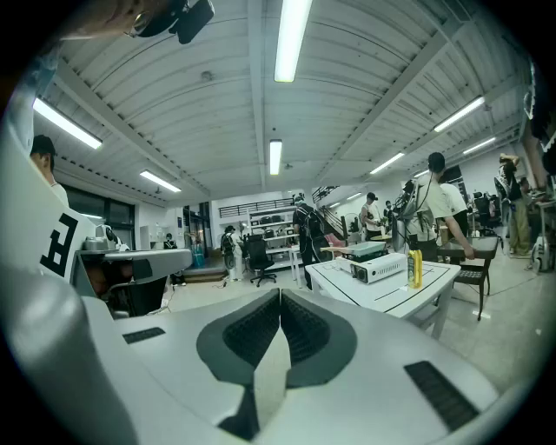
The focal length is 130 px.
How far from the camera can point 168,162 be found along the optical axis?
2.285 metres

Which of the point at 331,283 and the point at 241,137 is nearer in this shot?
the point at 331,283

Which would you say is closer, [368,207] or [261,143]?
[261,143]

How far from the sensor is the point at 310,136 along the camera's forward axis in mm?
2498

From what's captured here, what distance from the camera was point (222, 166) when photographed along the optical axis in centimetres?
312.0

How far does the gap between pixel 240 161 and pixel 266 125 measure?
1.263 m

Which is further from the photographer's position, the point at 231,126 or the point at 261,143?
the point at 261,143

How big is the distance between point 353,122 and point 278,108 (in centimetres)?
151.7

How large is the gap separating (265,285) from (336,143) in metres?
3.866

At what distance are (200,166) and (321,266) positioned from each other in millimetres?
3459

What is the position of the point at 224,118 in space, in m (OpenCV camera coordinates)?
(-0.890, -1.671, 1.698)

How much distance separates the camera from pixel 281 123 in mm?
2050

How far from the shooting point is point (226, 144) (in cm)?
234.7

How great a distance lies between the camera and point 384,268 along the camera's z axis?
20.60 inches

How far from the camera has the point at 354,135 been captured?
2.319m

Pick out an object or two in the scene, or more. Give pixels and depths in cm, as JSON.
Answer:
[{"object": "stove", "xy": [378, 267], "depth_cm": 52.4}]

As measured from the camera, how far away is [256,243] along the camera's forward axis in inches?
142.70

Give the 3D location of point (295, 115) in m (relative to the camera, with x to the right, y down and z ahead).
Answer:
(0.272, -1.833, 1.872)
